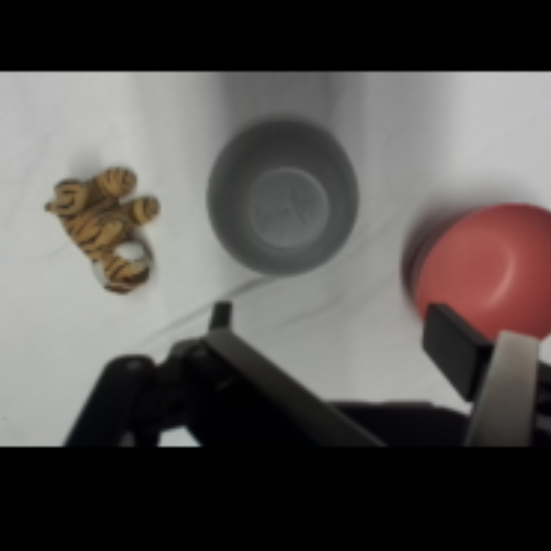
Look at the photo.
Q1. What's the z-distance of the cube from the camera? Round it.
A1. not in this picture

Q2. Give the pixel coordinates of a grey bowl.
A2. [284, 198]

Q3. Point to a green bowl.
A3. no green bowl in view

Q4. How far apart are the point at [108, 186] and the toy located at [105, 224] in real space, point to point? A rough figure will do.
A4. 57 millimeters

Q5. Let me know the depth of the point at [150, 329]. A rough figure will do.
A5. 464 millimeters

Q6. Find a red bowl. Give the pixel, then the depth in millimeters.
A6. [501, 266], 458 millimeters

